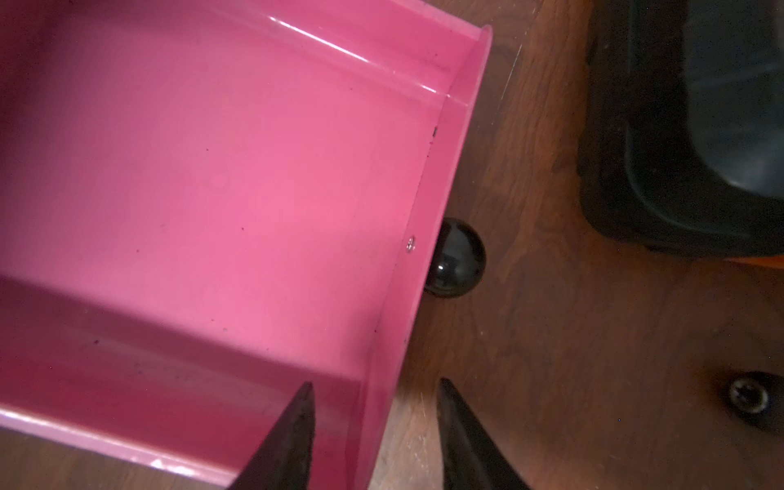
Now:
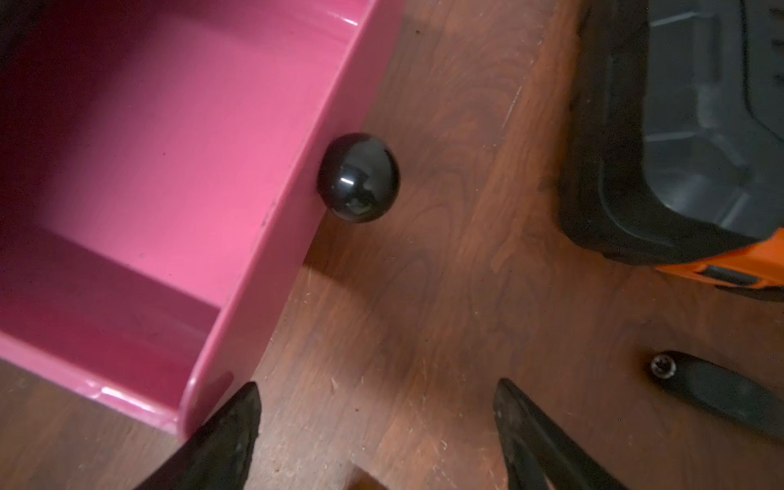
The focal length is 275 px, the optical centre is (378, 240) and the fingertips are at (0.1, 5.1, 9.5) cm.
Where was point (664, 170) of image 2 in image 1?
[724, 132]
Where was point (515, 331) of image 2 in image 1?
[532, 353]
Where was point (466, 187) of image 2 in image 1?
[459, 180]
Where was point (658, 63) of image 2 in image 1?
out of view
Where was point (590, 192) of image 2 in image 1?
[614, 172]
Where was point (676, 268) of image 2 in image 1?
[759, 260]
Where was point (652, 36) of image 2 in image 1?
out of view
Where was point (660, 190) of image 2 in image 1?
[720, 162]
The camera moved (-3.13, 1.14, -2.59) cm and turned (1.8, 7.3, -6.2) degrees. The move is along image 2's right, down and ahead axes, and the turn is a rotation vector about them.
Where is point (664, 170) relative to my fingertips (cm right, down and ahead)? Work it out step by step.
Same point in image 1: (724, 132)
Lens distortion: small
Corrected for the turn = (724, 132) rotated by (-1.8, -7.3, 6.2) degrees = (651, 186)
Disparity in y = 186 - 170 = 16 px
Pixels from centre = 186 - 240 = -54 px
Depth = (focal length * move down - pixels from centre * move ahead) / disparity = (275 * 1.14 - (-54) * (-2.59)) / 16 = (313.5 - 139.86) / 16 = 173.64 / 16 = 10.9 cm
Right of the camera: about 11.4 cm
Down from the camera: about -2.6 cm
Offset = (right, down, depth) - fingertips = (11.4, -2.6, 10.9) - (0.1, 5.1, 9.5) = (11.3, -7.7, 1.4) cm
Between the fingers? no
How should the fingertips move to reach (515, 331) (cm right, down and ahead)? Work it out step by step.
Same point in image 1: (532, 353)
Lens distortion: small
Corrected for the turn = (532, 353) rotated by (-1.8, -7.3, 6.2) degrees = (478, 370)
Disparity in y = 370 - 331 = 39 px
Pixels from centre = 370 - 240 = 130 px
Depth = (focal length * move down - pixels from centre * move ahead) / disparity = (275 * 1.14 - 130 * (-2.59)) / 39 = (313.5 - (-336.7)) / 39 = 650.2 / 39 = 16.7 cm
Right of the camera: about 8.3 cm
Down from the camera: about 5.2 cm
Offset = (right, down, depth) - fingertips = (8.3, 5.2, 16.7) - (0.1, 5.1, 9.5) = (8.2, 0.1, 7.2) cm
Between the fingers? no
